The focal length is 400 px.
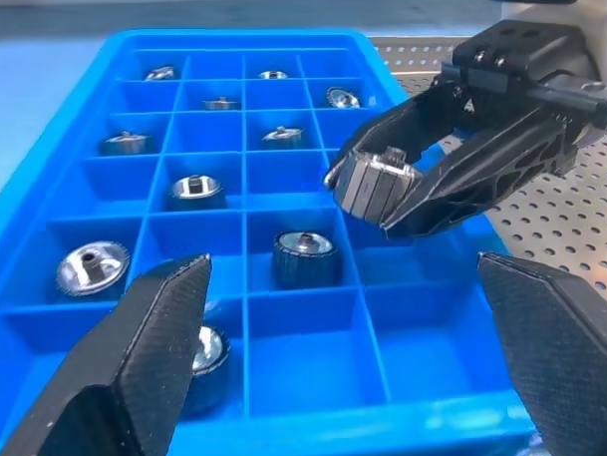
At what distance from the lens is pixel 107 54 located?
0.323 meters

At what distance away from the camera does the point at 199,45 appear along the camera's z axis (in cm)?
35.5

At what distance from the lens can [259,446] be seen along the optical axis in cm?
11.4

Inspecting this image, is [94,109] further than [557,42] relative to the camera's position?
Yes

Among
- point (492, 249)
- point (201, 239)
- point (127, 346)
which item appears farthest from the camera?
point (201, 239)

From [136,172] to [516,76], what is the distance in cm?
21.4

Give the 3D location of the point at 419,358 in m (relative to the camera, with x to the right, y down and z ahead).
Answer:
(0.055, 0.063, 0.188)

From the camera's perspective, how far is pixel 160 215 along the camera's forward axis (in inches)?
8.16

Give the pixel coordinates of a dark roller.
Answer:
(304, 256)

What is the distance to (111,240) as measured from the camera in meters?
0.210

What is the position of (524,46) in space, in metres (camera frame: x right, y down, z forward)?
(0.083, -0.068, 0.146)

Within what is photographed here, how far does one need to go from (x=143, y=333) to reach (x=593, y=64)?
0.588 feet

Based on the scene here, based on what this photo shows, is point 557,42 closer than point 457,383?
Yes

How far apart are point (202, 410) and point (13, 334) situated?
0.283ft

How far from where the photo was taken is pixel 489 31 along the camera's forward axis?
0.534ft

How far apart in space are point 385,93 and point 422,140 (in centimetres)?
11.3

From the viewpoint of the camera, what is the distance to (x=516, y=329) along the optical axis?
86mm

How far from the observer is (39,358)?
6.84 inches
